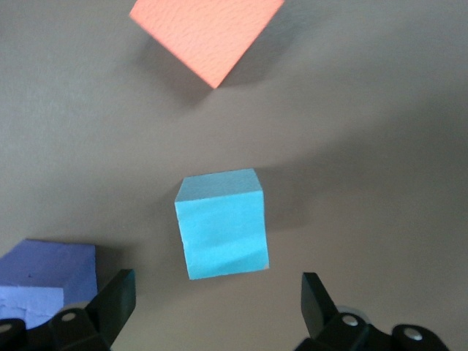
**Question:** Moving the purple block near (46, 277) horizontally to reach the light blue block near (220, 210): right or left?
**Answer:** right

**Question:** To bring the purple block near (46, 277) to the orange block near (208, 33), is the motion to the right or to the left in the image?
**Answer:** right

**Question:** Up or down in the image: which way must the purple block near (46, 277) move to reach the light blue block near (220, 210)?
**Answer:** up

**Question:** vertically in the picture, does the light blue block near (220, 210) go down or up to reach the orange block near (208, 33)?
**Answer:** up

